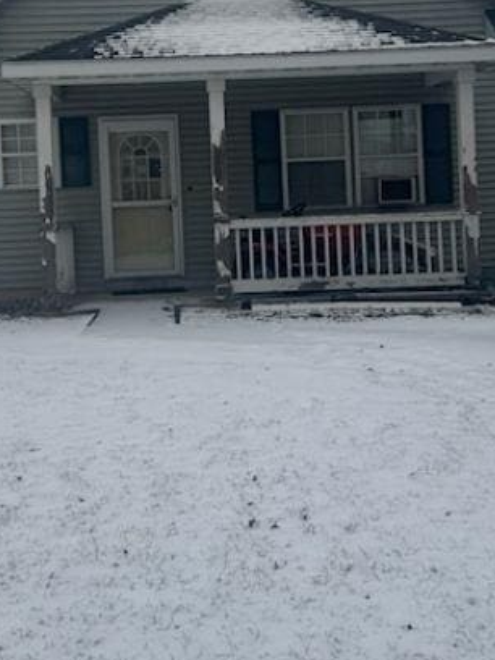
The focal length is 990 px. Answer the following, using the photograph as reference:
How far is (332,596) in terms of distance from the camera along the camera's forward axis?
407 cm

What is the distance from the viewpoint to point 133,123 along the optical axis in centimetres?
1263

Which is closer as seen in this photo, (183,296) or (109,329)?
(109,329)

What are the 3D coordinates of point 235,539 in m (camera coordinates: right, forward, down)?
(-0.06, 4.56, 0.92)

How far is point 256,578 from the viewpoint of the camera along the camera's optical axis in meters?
4.22

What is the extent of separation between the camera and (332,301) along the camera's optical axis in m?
10.9

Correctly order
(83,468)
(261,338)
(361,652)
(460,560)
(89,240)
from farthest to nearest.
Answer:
(89,240)
(261,338)
(83,468)
(460,560)
(361,652)

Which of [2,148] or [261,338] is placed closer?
[261,338]

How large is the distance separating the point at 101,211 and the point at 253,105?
243 centimetres

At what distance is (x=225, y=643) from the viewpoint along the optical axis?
3762mm

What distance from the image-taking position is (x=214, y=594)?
4098mm

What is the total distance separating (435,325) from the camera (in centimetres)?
941

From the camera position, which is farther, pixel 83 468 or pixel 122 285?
pixel 122 285

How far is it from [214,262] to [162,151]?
1629mm

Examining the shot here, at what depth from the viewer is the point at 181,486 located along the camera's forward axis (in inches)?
204

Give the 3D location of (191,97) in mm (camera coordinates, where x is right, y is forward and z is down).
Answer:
(-729, 12599, -3025)

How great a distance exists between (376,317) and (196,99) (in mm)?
4365

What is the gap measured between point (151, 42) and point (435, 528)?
7840 mm

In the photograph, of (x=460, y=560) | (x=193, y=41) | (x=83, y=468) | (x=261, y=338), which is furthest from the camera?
(x=193, y=41)

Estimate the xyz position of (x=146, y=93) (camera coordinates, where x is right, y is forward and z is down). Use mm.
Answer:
(-1313, 12492, -3066)

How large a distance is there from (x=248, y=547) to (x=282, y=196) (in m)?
8.74

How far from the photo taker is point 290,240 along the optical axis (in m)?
11.5

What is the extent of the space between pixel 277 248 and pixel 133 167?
273 cm
